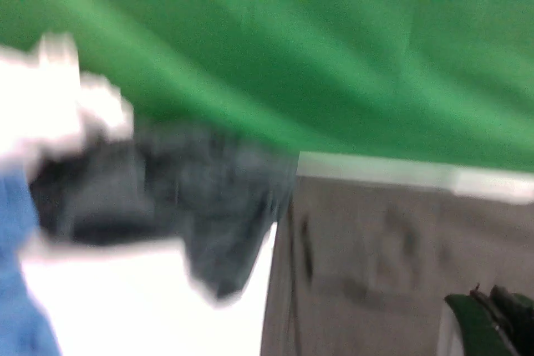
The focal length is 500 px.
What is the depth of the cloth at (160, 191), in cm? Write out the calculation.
Real size ≈ 18.1 cm
Edges: (70, 158), (266, 231)
Apparent size = √((266 − 70)² + (231 − 158)²) = 209 px
Depth = focal length × real size ÷ apparent size = 500 × 18.1 ÷ 209 = 43.3 cm
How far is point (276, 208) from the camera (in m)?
0.48
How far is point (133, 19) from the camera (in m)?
0.47
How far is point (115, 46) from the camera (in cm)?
46.6
